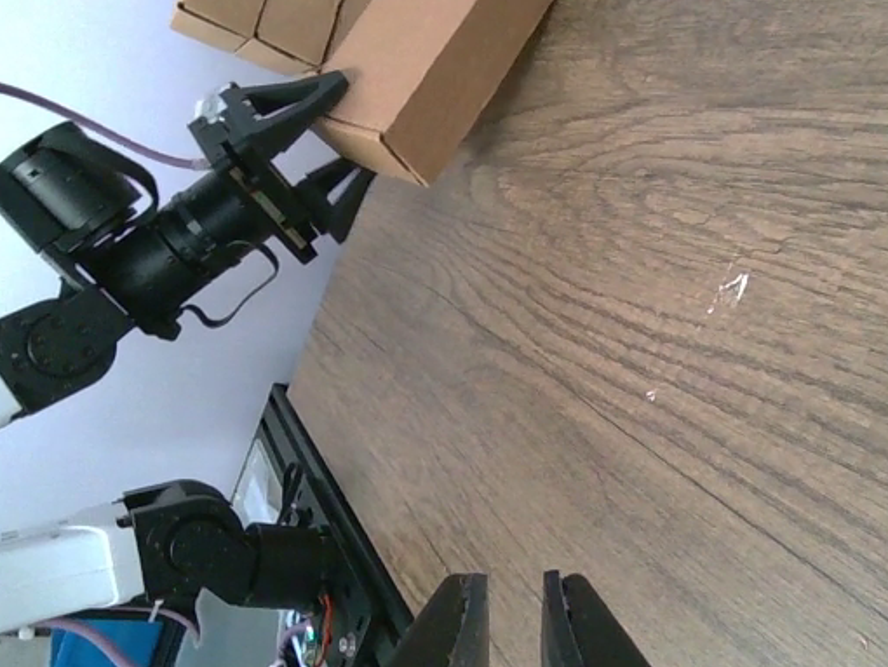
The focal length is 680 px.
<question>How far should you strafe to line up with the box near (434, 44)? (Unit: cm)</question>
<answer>5.0 centimeters left to line up with the box near (434, 44).</answer>
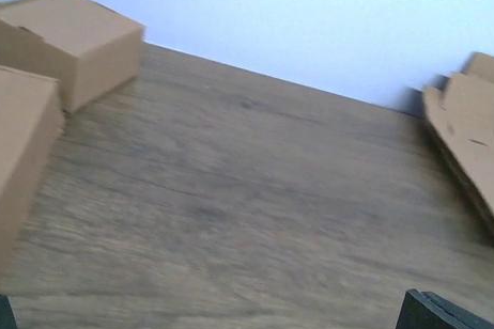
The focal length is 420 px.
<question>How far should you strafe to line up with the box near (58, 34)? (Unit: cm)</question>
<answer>13.4 centimeters left to line up with the box near (58, 34).</answer>
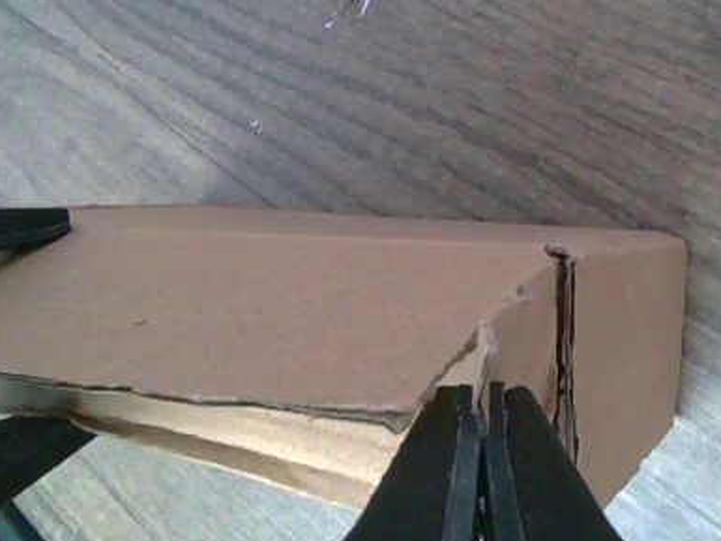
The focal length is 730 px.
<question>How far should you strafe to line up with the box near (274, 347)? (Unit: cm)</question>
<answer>3.0 centimeters left to line up with the box near (274, 347).</answer>
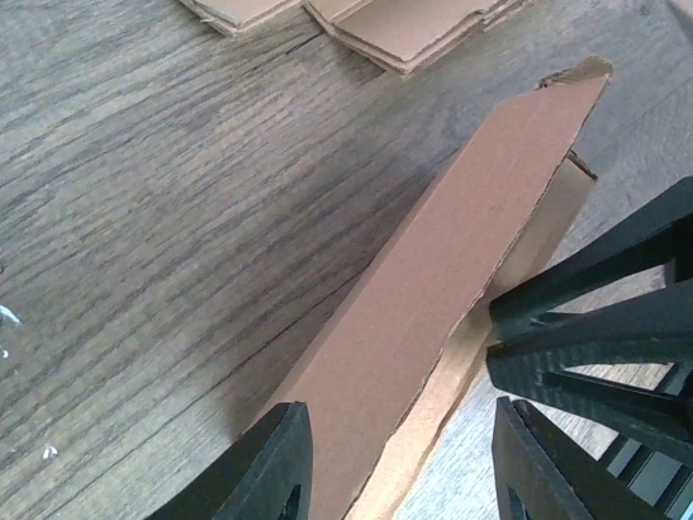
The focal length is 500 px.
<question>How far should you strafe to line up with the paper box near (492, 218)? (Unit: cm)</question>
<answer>2.9 centimeters right to line up with the paper box near (492, 218).</answer>
